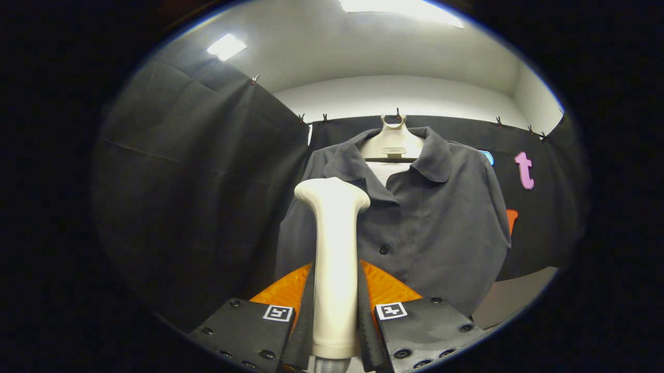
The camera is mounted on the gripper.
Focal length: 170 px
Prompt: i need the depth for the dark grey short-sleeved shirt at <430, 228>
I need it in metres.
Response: Roughly 0.270 meters.

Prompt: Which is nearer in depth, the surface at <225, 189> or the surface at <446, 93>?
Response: The surface at <225, 189>.

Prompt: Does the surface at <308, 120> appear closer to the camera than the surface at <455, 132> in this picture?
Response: No.

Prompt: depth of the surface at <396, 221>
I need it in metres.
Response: Roughly 0.294 meters.

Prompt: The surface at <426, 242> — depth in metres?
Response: Roughly 0.265 meters.

